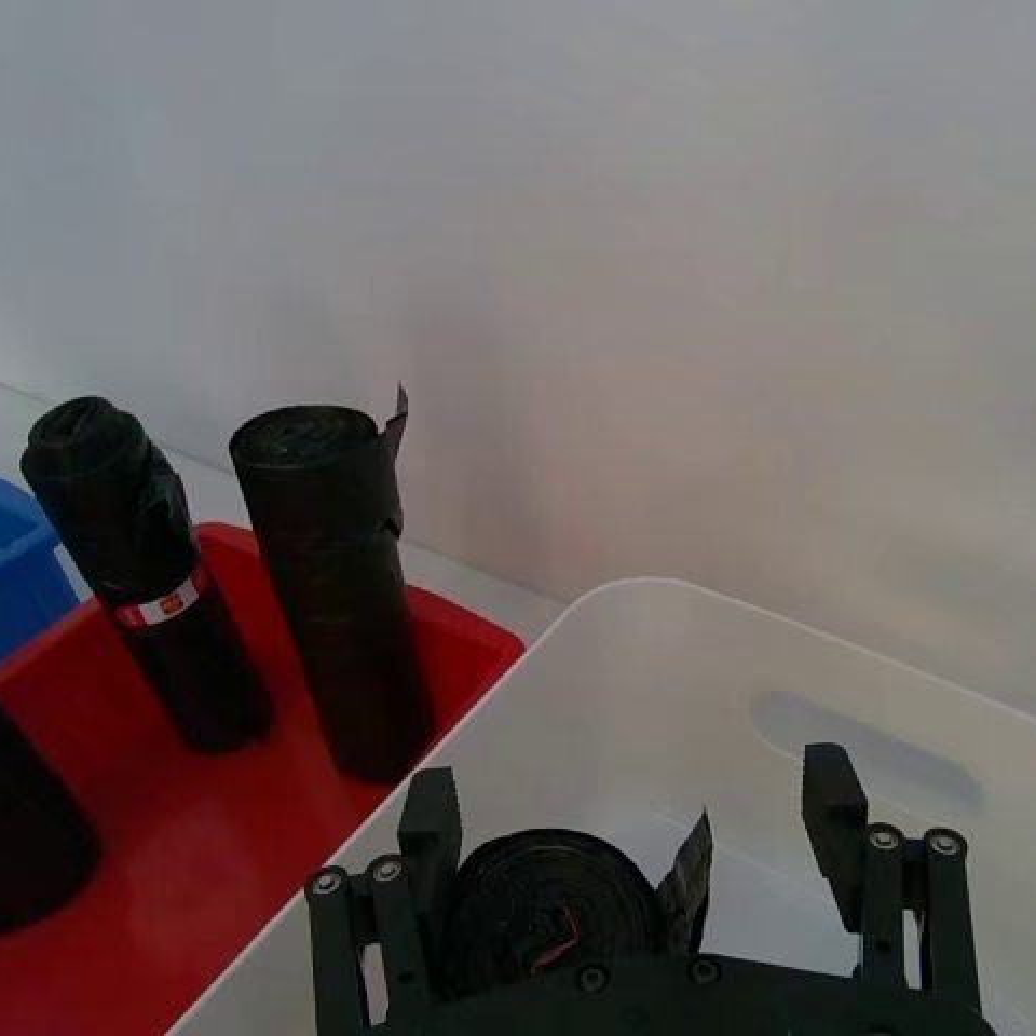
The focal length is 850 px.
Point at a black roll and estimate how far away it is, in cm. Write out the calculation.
Pixel: (108, 491)
Endpoints: (104, 603), (197, 548)
Size in the image = √((197 − 104)² + (603 − 548)²) = 108 px
Actual size ≈ 3.8 cm
Depth = focal length × actual size ÷ size in the image = 850 × 3.8 ÷ 108 = 29.9 cm
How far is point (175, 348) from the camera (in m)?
0.485
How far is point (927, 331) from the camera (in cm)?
27.3
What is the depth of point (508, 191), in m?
0.319
